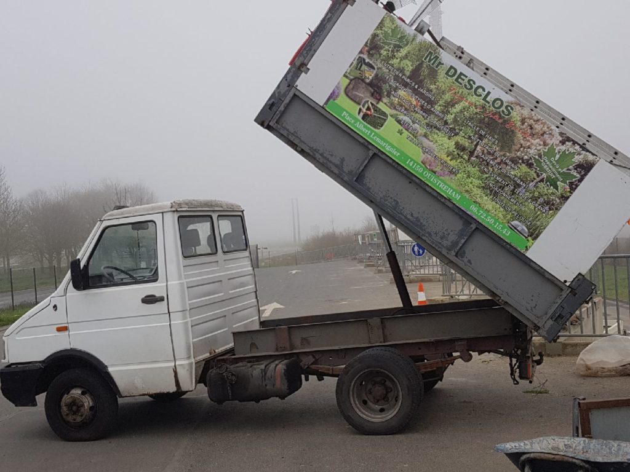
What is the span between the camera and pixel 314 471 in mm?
5484

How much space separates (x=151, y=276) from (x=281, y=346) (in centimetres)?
150

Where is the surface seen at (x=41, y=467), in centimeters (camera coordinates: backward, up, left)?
(-613, -214, 252)

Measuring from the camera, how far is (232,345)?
7.37 metres

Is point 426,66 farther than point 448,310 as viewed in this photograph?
No

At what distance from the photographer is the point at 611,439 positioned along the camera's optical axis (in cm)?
378

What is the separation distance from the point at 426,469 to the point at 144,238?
352 cm

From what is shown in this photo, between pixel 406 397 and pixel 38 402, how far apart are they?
5.58 meters

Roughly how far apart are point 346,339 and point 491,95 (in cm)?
272

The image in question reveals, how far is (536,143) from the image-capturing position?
5828mm

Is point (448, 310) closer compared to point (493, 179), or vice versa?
point (493, 179)

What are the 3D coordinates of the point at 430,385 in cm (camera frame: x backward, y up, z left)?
(-790, -178, -138)

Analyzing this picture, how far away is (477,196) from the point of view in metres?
5.91

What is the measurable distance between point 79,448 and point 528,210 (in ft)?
16.1

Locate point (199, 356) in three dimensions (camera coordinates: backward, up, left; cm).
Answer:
(-668, -121, 116)

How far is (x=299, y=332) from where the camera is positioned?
6.80 metres

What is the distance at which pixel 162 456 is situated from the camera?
20.4 feet

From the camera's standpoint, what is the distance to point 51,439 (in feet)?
23.4

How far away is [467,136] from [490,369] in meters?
4.59

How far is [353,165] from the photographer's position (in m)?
6.10

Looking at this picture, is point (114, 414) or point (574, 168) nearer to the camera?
point (574, 168)

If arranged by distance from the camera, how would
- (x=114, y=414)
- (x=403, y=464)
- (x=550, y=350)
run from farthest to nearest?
(x=550, y=350) > (x=114, y=414) > (x=403, y=464)

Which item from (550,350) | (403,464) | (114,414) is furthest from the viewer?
(550,350)
